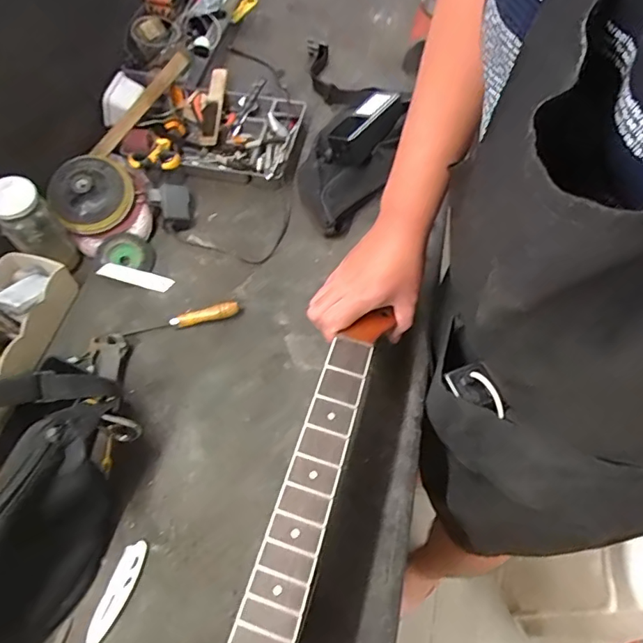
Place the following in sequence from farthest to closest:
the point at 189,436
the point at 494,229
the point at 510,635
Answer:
the point at 510,635, the point at 189,436, the point at 494,229

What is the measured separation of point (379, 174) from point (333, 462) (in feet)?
1.477

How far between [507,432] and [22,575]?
47.8 cm

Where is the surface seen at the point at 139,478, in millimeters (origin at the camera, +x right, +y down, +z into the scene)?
(-213, 185, 552)

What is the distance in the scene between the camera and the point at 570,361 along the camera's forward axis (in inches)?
11.91

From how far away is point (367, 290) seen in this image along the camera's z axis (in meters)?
0.535

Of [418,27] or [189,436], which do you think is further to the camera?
[418,27]

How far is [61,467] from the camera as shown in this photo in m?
0.439

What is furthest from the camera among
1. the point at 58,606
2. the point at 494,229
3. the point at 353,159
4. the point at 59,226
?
the point at 353,159

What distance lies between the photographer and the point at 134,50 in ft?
2.695

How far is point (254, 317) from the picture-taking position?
65.9cm

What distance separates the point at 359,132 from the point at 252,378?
1.331ft

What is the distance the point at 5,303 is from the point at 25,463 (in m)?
0.243

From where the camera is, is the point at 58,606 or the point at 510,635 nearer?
the point at 58,606

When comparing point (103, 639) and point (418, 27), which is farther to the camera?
point (418, 27)

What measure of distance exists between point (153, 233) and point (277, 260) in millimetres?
193

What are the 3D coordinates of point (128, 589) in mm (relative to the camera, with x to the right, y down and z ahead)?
(-205, 284, 497)

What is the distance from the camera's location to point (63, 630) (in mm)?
477

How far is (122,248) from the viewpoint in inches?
27.12

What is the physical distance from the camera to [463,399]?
0.504 meters

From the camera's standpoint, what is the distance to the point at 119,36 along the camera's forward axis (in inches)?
37.35

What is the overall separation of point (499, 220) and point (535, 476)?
0.895 ft

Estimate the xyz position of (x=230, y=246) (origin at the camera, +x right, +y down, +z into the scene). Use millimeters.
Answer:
(-135, -111, 716)
